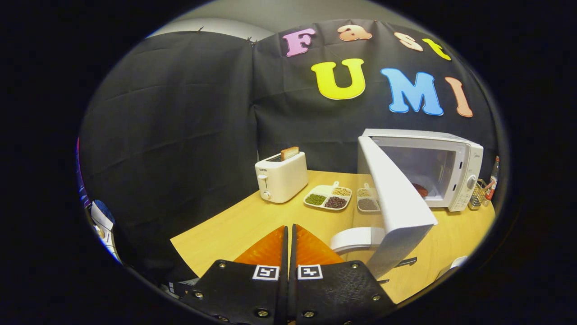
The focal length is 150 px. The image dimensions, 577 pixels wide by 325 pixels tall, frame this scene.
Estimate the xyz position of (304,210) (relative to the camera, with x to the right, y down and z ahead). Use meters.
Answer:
(0.036, 0.153, 0.452)

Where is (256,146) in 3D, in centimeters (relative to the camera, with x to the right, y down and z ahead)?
(-23.9, -16.6, 95.4)

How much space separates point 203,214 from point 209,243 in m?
0.448

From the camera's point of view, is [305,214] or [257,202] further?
[257,202]

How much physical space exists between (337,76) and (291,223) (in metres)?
0.848

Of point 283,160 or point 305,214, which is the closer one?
point 305,214

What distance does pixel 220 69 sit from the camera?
0.619 metres

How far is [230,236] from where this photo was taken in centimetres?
35.3

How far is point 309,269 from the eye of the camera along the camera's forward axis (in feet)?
0.211

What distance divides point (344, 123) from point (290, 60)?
606mm

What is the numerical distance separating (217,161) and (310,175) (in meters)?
0.516

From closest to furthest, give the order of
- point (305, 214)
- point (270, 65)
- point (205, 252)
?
point (205, 252) → point (305, 214) → point (270, 65)

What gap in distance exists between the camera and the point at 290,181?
1.672 feet

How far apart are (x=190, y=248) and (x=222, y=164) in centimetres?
57.1

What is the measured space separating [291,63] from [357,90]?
471mm

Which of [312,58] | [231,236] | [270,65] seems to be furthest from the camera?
[270,65]

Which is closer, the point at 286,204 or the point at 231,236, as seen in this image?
the point at 231,236

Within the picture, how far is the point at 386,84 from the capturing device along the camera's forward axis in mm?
530

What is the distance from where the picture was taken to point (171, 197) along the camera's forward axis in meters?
0.539

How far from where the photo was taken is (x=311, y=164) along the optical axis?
861 mm

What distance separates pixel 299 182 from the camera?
1.865 feet

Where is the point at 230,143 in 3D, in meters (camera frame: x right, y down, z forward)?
(-0.360, -0.163, 0.794)

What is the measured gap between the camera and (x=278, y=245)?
10.4 centimetres
